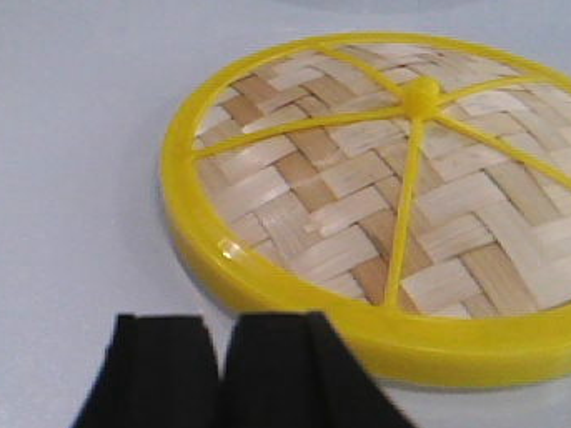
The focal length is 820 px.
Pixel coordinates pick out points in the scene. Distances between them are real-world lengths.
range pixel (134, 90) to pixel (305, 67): 95 mm.
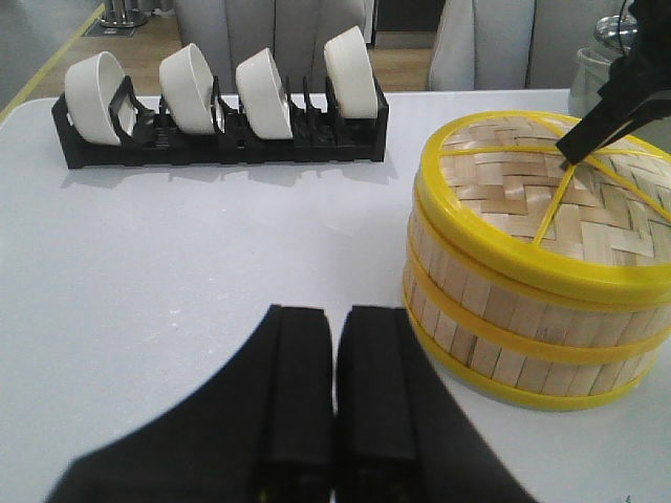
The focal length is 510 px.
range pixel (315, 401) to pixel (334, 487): 13 mm.
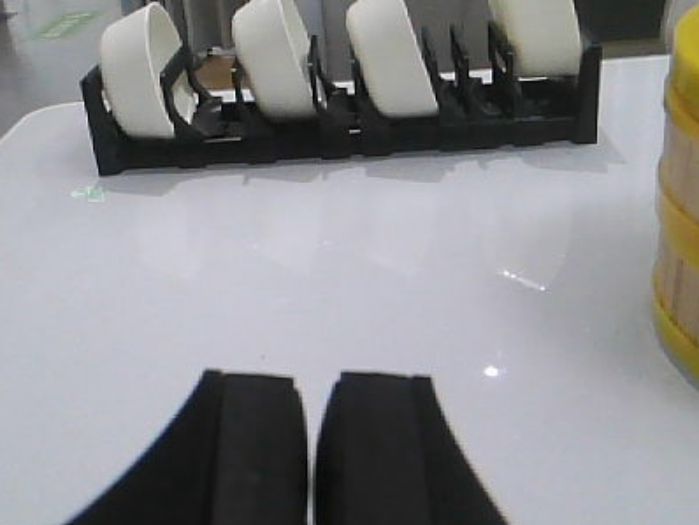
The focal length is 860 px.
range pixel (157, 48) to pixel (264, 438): 642 mm.
